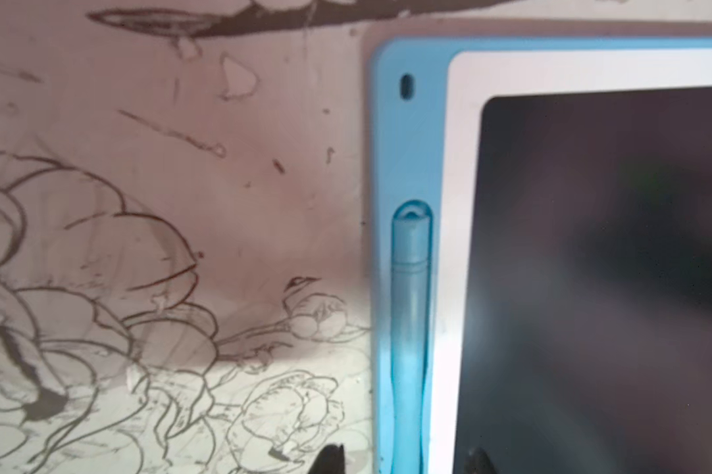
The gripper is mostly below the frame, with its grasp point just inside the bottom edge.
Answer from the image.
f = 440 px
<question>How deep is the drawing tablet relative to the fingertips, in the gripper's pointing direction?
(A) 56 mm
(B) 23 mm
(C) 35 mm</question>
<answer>A</answer>
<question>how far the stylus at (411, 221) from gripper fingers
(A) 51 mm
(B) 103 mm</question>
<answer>A</answer>
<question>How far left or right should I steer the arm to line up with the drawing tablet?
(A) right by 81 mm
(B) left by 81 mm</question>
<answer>A</answer>
